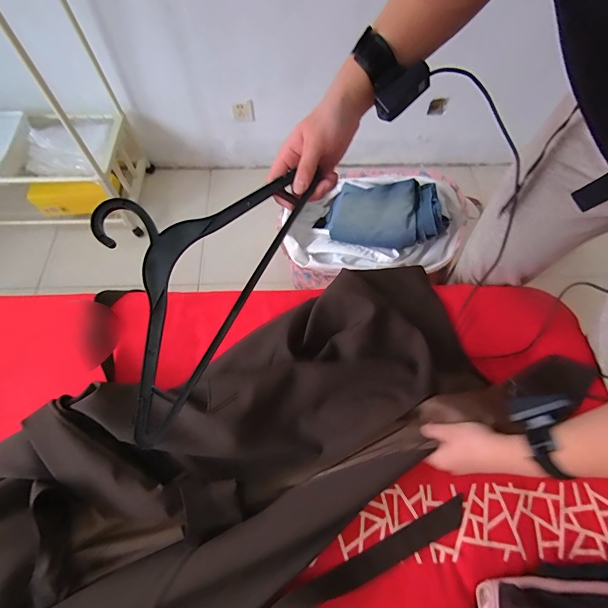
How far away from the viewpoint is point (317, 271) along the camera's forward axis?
38.08 inches

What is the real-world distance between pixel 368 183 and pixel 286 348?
2.291ft

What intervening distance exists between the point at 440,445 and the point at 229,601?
0.378m

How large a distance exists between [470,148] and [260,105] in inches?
39.25

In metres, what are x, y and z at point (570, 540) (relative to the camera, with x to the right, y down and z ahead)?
(0.451, 0.400, 0.591)

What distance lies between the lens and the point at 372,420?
0.595m

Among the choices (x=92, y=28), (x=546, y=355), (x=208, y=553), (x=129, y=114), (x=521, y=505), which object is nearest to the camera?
(x=208, y=553)

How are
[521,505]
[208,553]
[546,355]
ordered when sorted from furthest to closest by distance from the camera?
[546,355], [521,505], [208,553]

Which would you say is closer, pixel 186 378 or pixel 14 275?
pixel 186 378

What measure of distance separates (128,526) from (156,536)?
5.2 cm

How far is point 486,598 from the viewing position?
538 mm

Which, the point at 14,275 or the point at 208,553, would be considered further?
the point at 14,275

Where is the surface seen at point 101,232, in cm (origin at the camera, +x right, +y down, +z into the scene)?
(-23.0, -8.1, 39.6)

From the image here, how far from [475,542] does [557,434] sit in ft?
0.980

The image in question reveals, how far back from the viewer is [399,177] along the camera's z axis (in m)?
1.095

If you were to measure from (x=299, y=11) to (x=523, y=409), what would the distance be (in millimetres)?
1485

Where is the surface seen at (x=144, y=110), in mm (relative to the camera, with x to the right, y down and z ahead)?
(-588, -716, 1291)

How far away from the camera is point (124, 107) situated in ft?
4.129

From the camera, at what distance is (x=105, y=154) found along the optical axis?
4.240ft

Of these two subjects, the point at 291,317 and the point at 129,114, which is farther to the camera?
the point at 129,114

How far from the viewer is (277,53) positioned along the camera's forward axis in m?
1.337

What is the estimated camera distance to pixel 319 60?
143.5cm

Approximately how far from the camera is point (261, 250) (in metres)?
1.341
